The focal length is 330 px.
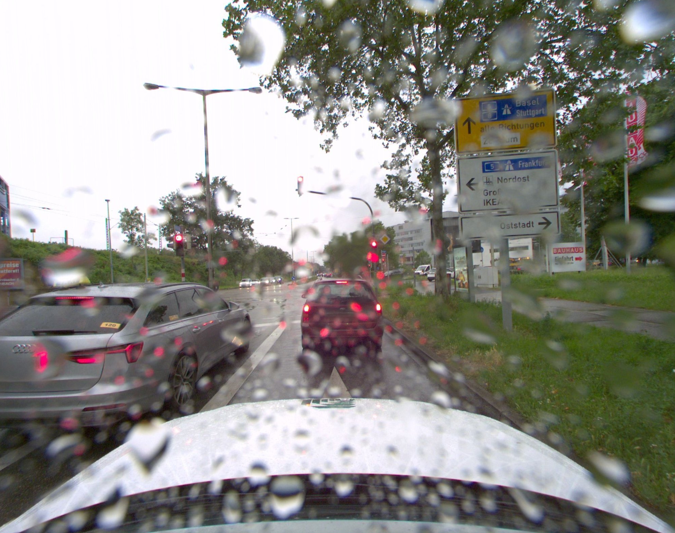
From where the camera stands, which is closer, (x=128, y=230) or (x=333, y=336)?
(x=333, y=336)

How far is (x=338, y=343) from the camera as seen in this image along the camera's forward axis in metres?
6.10

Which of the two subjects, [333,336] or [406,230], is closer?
[333,336]

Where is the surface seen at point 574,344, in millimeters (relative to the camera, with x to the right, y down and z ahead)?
(3683, 1206, 5263)

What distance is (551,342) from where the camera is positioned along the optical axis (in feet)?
20.5

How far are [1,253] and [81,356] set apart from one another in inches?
1507

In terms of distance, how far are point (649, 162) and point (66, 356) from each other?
28.9 ft

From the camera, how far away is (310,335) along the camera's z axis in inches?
242

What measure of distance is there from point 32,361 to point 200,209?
206 feet

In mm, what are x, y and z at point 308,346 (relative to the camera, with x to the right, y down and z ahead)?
(-552, 1466, 6053)

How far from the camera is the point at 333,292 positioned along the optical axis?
20.6 ft

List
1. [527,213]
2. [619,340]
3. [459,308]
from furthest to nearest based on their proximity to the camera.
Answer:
1. [459,308]
2. [527,213]
3. [619,340]

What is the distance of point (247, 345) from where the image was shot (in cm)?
662

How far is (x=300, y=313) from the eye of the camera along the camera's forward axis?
6136 millimetres

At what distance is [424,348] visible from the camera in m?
6.31

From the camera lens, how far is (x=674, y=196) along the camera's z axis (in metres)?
36.0

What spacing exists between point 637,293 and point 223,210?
6648cm

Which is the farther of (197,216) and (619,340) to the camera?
(197,216)

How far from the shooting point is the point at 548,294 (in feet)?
48.2

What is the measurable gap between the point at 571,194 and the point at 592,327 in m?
2.84

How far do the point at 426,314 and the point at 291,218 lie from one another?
43.4 meters

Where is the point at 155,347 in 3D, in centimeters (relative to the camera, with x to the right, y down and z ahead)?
(-180, 78, 314)

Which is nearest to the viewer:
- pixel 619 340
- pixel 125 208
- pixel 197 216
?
pixel 619 340
